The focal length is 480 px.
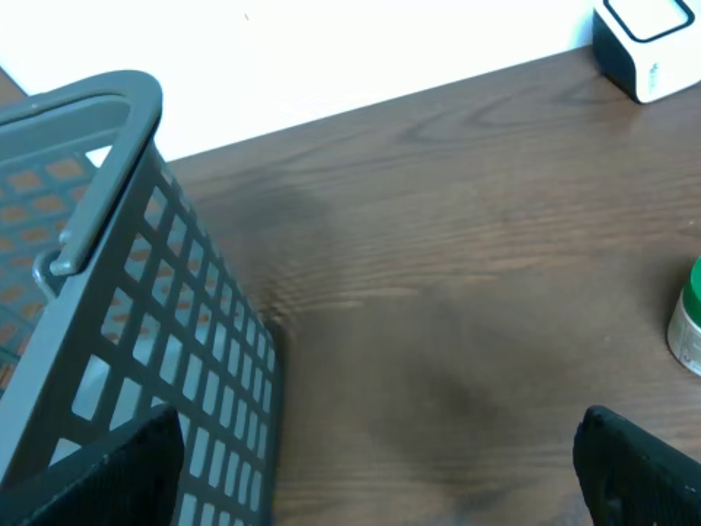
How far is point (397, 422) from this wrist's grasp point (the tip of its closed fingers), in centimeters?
32.2

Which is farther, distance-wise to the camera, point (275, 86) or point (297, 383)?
point (275, 86)

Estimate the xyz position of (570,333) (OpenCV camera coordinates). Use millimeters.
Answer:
(188, 61, 395)

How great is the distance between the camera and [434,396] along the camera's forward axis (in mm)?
402

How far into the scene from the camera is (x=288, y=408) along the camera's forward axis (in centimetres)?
44.3

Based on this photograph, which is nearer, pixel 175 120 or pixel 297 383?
pixel 297 383

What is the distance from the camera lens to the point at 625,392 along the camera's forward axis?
0.35 metres

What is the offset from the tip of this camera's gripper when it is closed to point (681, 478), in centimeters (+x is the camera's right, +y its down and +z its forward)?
(4.1, -0.4, -3.3)

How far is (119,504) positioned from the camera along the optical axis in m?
0.08

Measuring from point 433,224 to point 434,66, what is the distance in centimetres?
27.6

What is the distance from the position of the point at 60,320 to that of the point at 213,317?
150mm

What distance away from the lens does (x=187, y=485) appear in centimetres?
26.5

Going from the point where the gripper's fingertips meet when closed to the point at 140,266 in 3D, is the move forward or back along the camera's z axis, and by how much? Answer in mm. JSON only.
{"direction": "forward", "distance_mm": 172}

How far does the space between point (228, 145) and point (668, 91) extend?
0.61 meters

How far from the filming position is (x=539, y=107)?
1.908 feet

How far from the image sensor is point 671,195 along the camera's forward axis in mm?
443

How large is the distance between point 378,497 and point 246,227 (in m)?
0.38

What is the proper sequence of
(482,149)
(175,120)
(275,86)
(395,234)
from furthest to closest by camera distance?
(175,120) → (275,86) → (482,149) → (395,234)

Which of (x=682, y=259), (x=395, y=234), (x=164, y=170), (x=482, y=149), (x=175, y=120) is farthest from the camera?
(x=175, y=120)

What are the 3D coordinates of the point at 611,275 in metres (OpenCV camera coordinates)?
(0.235, 0.011, 0.414)

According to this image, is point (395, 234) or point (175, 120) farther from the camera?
point (175, 120)

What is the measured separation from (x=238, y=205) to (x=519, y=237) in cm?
37.6

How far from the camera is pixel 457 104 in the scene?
2.089 ft

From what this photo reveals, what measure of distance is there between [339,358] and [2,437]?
0.32m

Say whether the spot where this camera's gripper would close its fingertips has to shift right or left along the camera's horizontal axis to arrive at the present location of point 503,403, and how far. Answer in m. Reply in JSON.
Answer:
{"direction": "right", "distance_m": 0.120}

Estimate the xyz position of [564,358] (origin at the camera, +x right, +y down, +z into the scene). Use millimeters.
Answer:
(178, 79, 384)

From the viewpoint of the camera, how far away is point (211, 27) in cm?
63.2
